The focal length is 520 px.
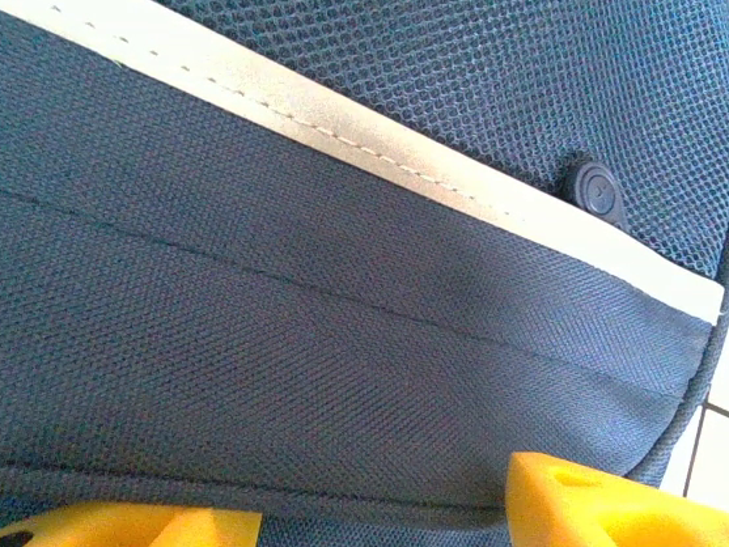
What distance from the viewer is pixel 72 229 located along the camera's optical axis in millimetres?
74

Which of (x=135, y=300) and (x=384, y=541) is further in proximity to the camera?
(x=384, y=541)

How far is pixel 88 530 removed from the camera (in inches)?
2.62

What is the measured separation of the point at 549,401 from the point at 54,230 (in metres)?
0.09

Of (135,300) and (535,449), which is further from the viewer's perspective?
(535,449)

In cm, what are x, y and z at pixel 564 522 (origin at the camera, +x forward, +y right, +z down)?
(6.6, 2.6, 3.3)

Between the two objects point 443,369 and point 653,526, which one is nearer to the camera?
point 653,526

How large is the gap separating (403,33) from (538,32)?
0.03 m

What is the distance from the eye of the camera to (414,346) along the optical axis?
9.6 cm

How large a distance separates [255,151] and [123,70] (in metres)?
0.02

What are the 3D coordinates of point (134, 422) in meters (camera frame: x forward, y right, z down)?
(0.076, -0.034, 0.022)

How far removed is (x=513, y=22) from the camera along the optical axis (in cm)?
10.2

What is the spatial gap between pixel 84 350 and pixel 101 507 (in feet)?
0.07

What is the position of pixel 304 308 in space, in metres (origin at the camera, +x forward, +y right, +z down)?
(0.087, -0.010, 0.006)

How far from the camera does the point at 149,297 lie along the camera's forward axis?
78mm

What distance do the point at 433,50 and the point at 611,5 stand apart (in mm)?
49

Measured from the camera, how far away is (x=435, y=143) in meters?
0.10

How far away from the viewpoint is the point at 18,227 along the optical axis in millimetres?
72

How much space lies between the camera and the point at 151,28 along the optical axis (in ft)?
0.26

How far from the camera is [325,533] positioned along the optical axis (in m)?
0.09
